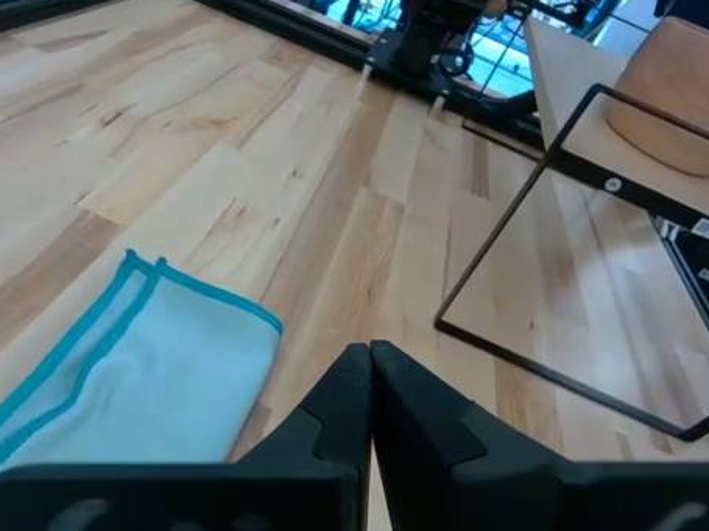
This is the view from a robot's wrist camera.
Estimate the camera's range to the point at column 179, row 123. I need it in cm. 43.9 centimetres
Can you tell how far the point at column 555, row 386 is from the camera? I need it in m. 0.365 metres
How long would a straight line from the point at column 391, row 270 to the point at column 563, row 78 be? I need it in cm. 20.4 centimetres
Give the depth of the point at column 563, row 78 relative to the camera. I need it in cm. 41.2 centimetres
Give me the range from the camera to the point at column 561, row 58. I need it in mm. 473 millimetres
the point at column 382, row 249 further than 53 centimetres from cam Nope
